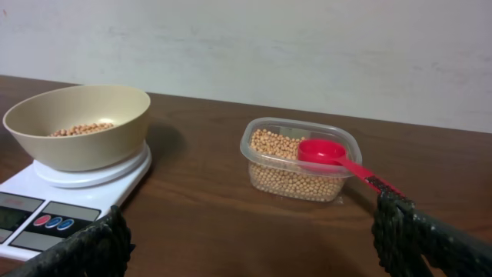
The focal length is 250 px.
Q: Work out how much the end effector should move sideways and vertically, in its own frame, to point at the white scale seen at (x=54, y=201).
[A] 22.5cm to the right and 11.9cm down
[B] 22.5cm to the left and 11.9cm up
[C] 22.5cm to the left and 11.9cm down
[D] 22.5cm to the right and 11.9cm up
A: [C]
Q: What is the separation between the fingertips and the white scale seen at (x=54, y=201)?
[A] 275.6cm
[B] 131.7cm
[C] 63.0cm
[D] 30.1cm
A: [D]
